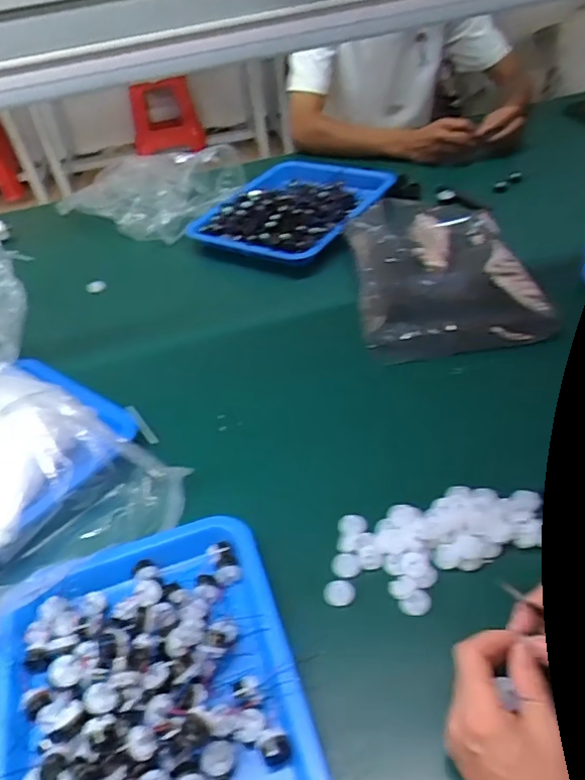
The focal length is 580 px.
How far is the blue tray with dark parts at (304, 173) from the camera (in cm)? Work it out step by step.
Endpoints: (185, 234), (396, 177)
Physical size ≈ 38.7 cm
Apparent size = sqrt((396 - 185)^2 + (234 - 177)^2) = 219 px
Depth = focal length * physical size / apparent size = 580 * 38.7 / 219 = 102.5 cm
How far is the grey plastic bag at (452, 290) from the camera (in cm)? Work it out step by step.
Endpoints: (358, 311), (557, 312)
Physical size ≈ 28.6 cm
Apparent size = sqrt((557 - 358)^2 + (312 - 311)^2) = 199 px
Depth = focal length * physical size / apparent size = 580 * 28.6 / 199 = 83.4 cm
